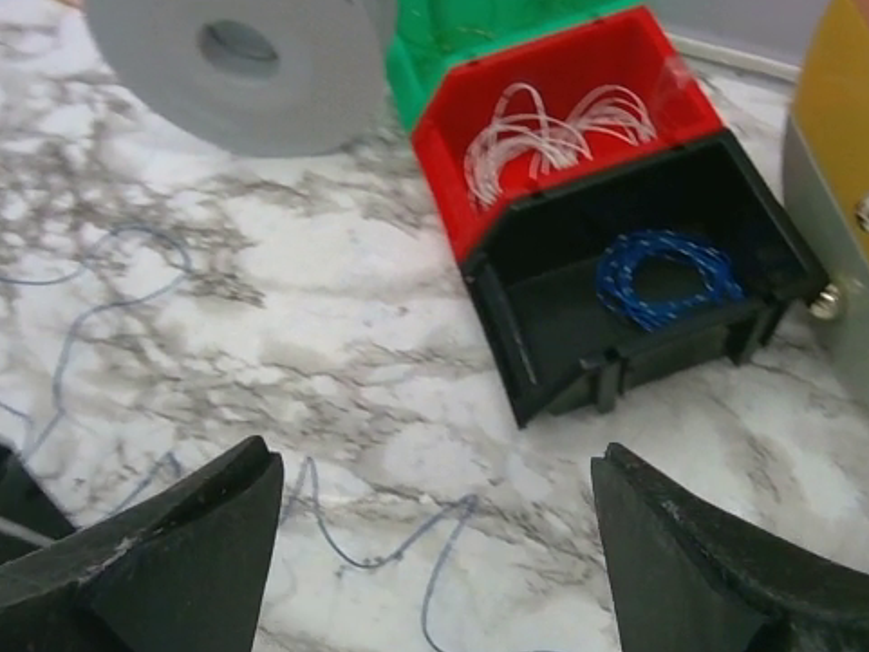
From which side should air be blown at the blue coil @ (618, 268) to move it away from the photo's middle, left or right?

Left.

To carry the spool @ (248, 37) over to the blue coil @ (618, 268), should the arm head toward the left side of the frame?

No.

